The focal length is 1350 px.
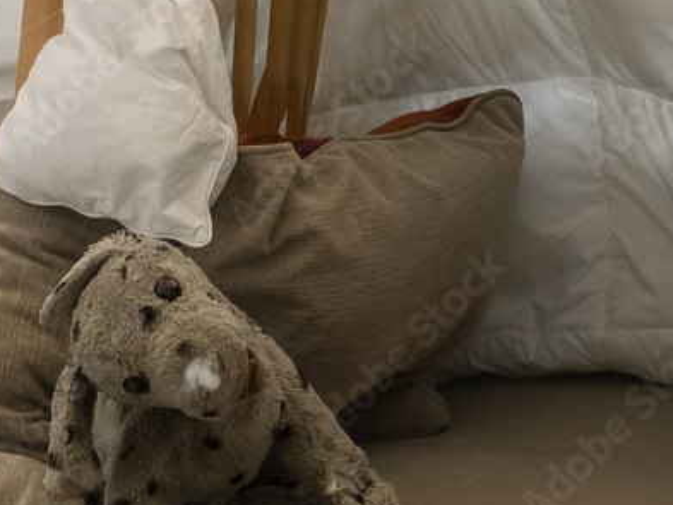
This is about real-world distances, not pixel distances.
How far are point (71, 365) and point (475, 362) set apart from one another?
63cm

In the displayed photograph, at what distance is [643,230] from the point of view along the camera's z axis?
155 cm

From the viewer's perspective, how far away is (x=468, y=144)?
1.44 metres

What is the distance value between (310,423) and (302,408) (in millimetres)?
16

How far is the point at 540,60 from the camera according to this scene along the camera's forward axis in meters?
1.61

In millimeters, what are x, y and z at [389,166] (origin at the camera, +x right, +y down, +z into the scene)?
(55, -88, 1378)

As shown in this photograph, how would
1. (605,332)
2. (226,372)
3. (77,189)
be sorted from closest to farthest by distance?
(226,372)
(77,189)
(605,332)

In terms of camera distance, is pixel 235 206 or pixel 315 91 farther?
pixel 315 91

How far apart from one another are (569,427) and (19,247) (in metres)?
0.62

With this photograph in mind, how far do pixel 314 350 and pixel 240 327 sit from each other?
0.25 metres

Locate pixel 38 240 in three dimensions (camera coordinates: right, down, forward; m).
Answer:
(-0.27, -0.01, 1.28)

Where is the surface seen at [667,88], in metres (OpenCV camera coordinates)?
(0.38, -0.19, 1.53)

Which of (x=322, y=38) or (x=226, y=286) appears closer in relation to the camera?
(x=226, y=286)

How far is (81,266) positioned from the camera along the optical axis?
1.12m

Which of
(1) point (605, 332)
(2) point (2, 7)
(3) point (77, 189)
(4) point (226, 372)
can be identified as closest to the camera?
(4) point (226, 372)

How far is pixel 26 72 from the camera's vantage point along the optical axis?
1.34 m

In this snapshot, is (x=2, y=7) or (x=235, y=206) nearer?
(x=235, y=206)

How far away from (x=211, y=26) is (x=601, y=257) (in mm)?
593

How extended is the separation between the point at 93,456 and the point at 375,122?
0.70m

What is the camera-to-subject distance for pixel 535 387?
1624mm

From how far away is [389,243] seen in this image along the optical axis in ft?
4.41

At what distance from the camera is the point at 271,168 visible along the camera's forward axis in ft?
4.32

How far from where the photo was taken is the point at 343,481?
1227 millimetres
